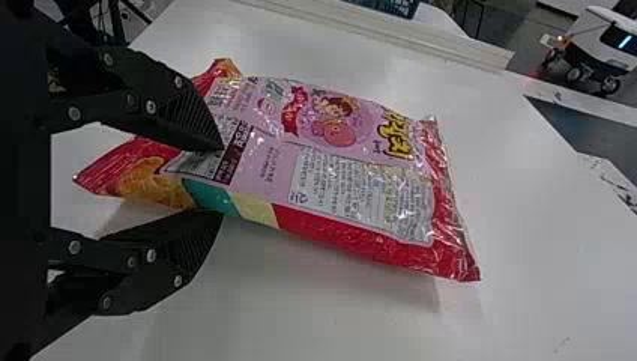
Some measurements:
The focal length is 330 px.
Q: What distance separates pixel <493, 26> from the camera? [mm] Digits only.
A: 4971
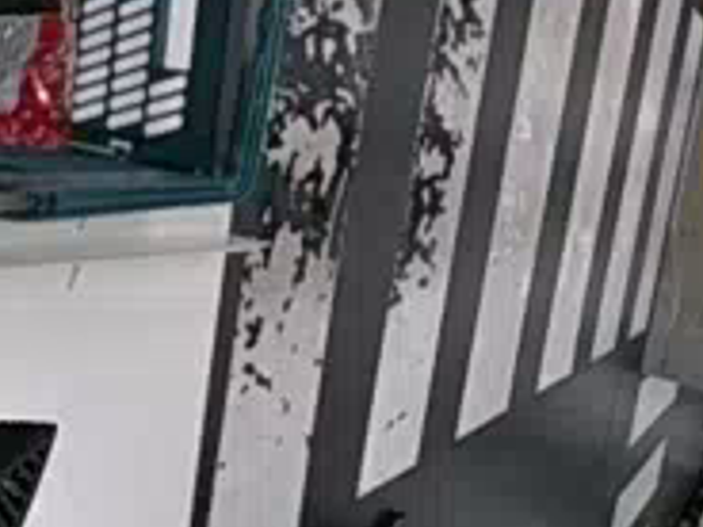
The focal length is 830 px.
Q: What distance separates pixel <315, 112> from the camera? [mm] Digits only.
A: 1979
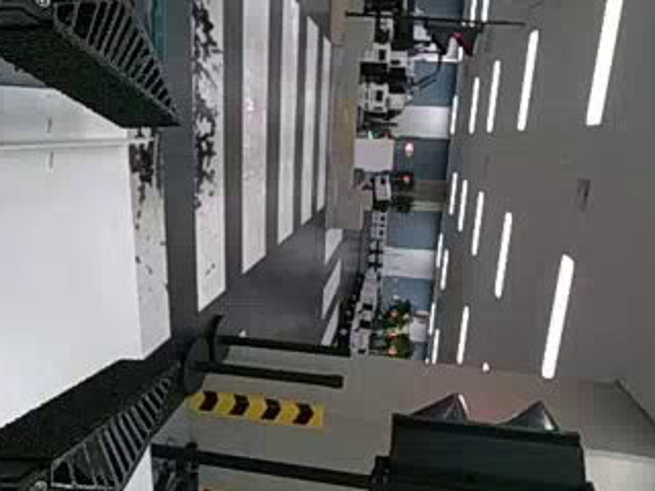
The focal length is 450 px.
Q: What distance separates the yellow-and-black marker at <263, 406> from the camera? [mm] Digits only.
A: 2560
